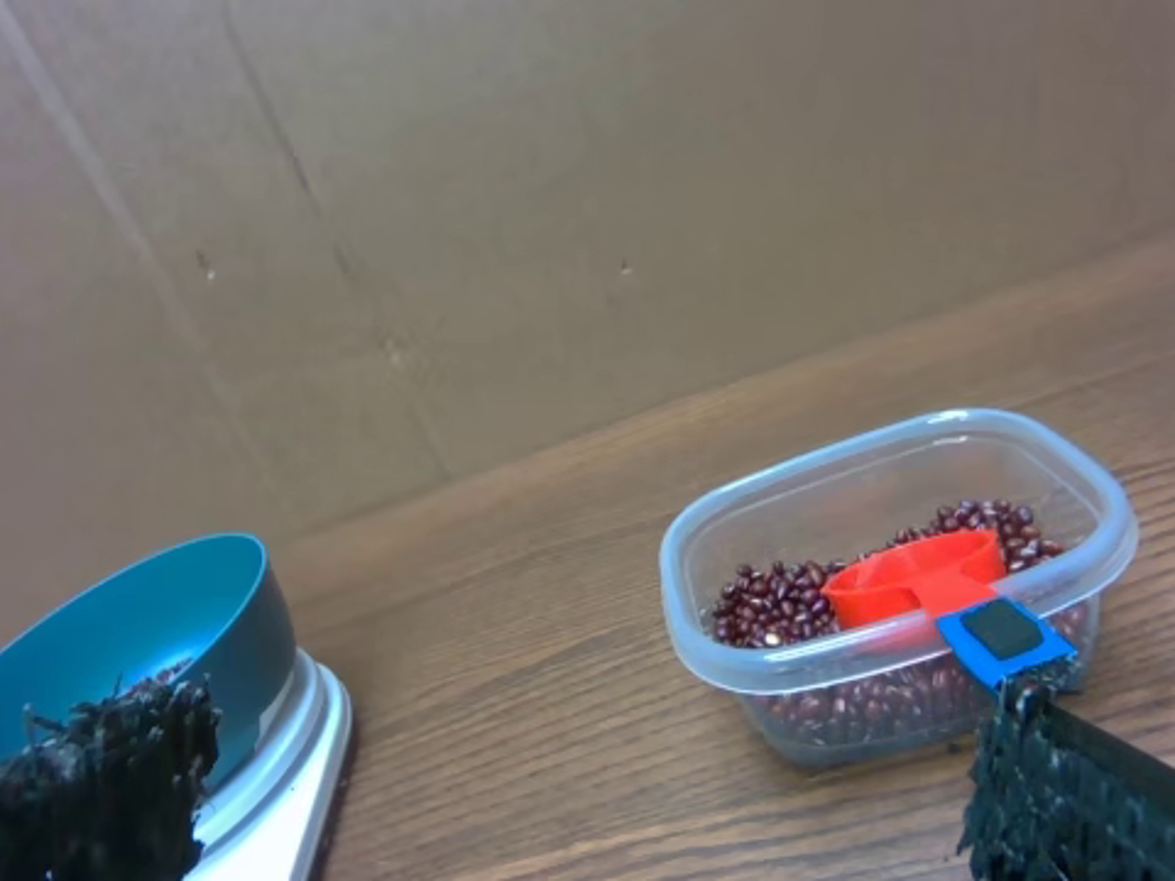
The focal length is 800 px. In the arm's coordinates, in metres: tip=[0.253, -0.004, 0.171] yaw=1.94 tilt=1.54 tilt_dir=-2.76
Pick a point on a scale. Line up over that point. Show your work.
Scale: at (260, 828)
Where the gripper would land: below the image
Offset right in the image ≈ -0.216 m
Offset up in the image ≈ 0.157 m
Image right, in the arm's axes = (cos(yaw), sin(yaw)) = (cos(1.94), sin(1.94)) = (-0.361, 0.933)
Image up, in the arm's axes = (-sin(yaw), cos(yaw)) = (-0.933, -0.361)
Move = offset right * image right + offset up * image up = -0.216 * (-0.361, 0.933) + 0.157 * (-0.933, -0.361) = (-0.069, -0.258) m
Goal = tip + move = (0.253, -0.004) + (-0.069, -0.258) = (0.184, -0.262) m
Length of the move = sqrt((-0.069)^2 + (-0.258)^2) = 0.267 m
Lined up already (within 0.02 m)? 0.267 >= 0.02, so no
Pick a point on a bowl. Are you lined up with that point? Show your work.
Bowl: at (192, 608)
Where the gripper would land: below the image
Offset right in the image ≈ -0.287 m
Offset up in the image ≈ 0.281 m
Image right, in the arm's axes = (cos(yaw), sin(yaw)) = (cos(1.94), sin(1.94)) = (-0.361, 0.933)
Image up, in the arm's axes = (-sin(yaw), cos(yaw)) = (-0.933, -0.361)
Move = offset right * image right + offset up * image up = -0.287 * (-0.361, 0.933) + 0.281 * (-0.933, -0.361) = (-0.159, -0.369) m
Goal = tip + move = (0.253, -0.004) + (-0.159, -0.369) = (0.094, -0.373) m
Length of the move = sqrt((-0.159)^2 + (-0.369)^2) = 0.402 m
Lined up (within 0.02 m)? 0.402 >= 0.02, so no
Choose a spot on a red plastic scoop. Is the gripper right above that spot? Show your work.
Red plastic scoop: at (936, 573)
Where the gripper would land: below the image
Offset right in the image ≈ 0.076 m
Offset up in the image ≈ 0.149 m
Image right, in the arm's axes = (cos(yaw), sin(yaw)) = (cos(1.94), sin(1.94)) = (-0.361, 0.933)
Image up, in the arm's axes = (-sin(yaw), cos(yaw)) = (-0.933, -0.361)
Move = offset right * image right + offset up * image up = 0.076 * (-0.361, 0.933) + 0.149 * (-0.933, -0.361) = (-0.166, 0.017) m
Goal = tip + move = (0.253, -0.004) + (-0.166, 0.017) = (0.087, 0.013) m
Length of the move = sqrt((-0.166)^2 + 0.017^2) = 0.167 m
Lined up (within 0.02 m)? 0.167 >= 0.02, so no
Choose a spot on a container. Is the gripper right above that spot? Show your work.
Container: at (865, 693)
Where the gripper would land: below the image
Offset right in the image ≈ 0.040 m
Offset up in the image ≈ 0.123 m
Image right, in the arm's axes = (cos(yaw), sin(yaw)) = (cos(1.94), sin(1.94)) = (-0.361, 0.933)
Image up, in the arm's axes = (-sin(yaw), cos(yaw)) = (-0.933, -0.361)
Move = offset right * image right + offset up * image up = 0.040 * (-0.361, 0.933) + 0.123 * (-0.933, -0.361) = (-0.129, -0.007) m
Goal = tip + move = (0.253, -0.004) + (-0.129, -0.007) = (0.124, -0.011) m
Length of the move = sqrt((-0.129)^2 + (-0.007)^2) = 0.129 m
Lined up (within 0.02 m)? 0.129 >= 0.02, so no
